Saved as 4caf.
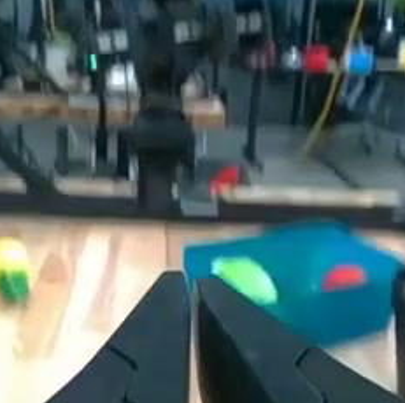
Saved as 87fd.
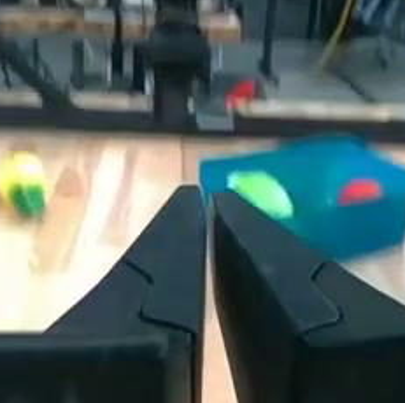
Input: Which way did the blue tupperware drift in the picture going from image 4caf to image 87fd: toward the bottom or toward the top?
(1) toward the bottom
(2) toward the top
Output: 2
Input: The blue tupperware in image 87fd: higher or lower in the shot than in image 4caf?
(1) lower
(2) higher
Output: 2
